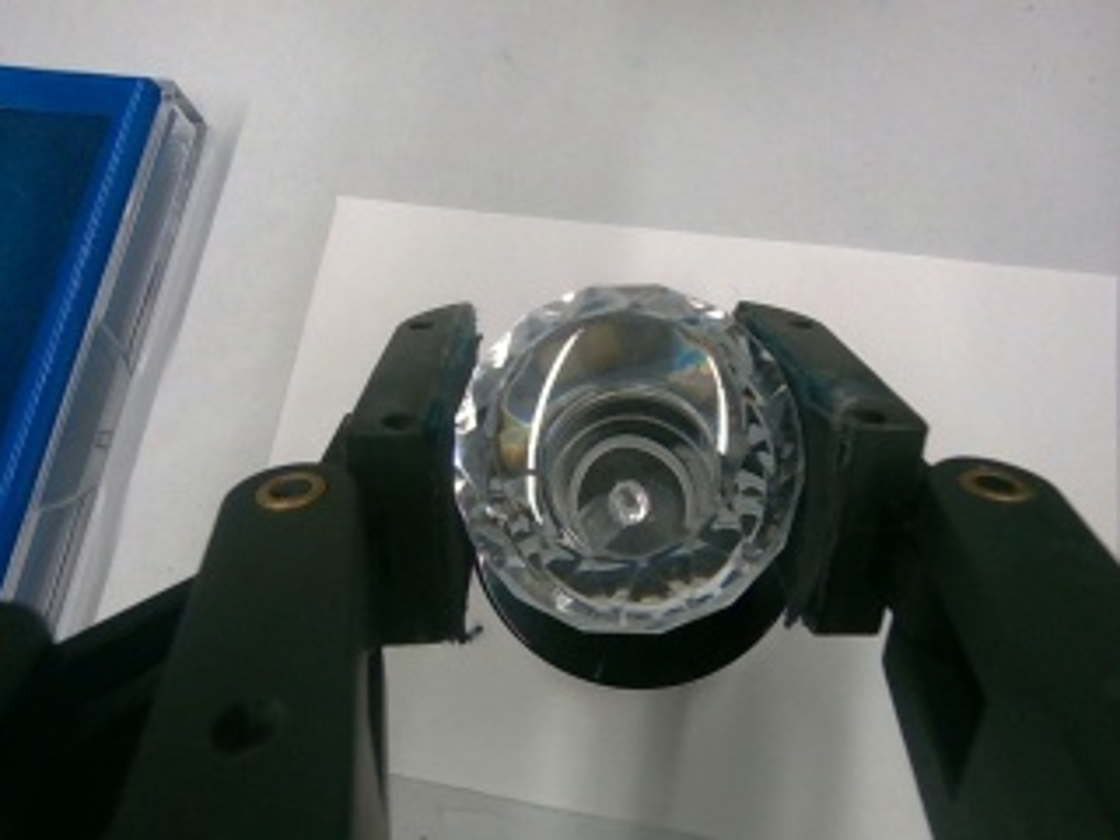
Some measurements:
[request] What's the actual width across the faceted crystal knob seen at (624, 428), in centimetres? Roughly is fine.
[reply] 4cm
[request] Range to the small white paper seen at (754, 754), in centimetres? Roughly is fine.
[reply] 12cm
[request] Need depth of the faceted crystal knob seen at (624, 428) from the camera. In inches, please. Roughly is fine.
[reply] 4in
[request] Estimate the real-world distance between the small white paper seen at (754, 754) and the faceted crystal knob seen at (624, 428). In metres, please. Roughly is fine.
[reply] 0.07m
